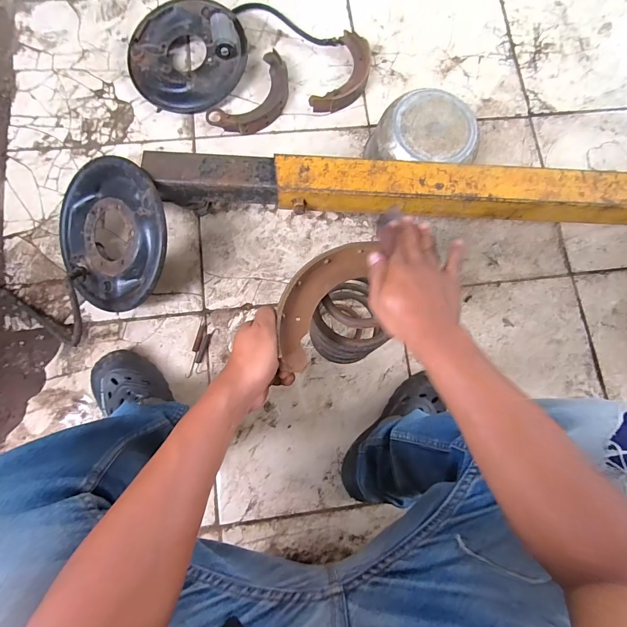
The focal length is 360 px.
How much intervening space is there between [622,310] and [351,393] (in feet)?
2.05

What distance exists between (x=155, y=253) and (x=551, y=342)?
2.653 ft

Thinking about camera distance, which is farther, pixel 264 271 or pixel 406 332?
pixel 264 271

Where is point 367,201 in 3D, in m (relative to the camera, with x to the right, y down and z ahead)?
(0.096, -0.199, 0.627)

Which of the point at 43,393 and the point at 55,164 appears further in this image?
the point at 55,164

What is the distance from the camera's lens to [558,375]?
29.19 inches

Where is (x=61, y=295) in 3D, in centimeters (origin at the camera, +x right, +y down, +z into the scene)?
(-51.1, -3.6, 72.2)

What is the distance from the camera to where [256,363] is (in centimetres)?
34.2

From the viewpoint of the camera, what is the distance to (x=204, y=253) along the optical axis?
749 mm

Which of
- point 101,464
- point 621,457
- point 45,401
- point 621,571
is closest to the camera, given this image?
point 621,571

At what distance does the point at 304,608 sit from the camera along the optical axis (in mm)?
320

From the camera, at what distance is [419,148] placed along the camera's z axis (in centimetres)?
68.2

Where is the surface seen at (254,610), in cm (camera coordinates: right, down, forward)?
(-5.1, 26.0, 31.1)

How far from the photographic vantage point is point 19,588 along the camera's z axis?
23.7 cm

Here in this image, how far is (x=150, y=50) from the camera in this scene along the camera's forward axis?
0.80 metres

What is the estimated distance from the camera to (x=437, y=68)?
85.8 centimetres

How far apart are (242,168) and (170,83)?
0.35 metres

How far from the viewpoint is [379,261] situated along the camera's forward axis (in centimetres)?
39.9

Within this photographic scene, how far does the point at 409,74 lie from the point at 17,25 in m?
0.92

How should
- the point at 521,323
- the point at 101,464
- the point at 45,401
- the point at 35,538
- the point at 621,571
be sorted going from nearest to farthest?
the point at 621,571 < the point at 35,538 < the point at 101,464 < the point at 45,401 < the point at 521,323

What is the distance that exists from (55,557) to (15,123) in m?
0.92

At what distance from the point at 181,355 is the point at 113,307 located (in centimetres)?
15.1

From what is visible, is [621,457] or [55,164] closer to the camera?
[621,457]
